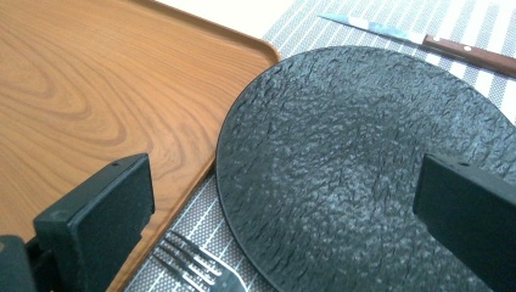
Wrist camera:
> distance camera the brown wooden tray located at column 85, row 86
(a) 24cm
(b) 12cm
(a)
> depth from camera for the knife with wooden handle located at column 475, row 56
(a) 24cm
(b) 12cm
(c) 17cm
(a)
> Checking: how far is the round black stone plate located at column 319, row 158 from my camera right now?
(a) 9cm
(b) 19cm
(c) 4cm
(b)
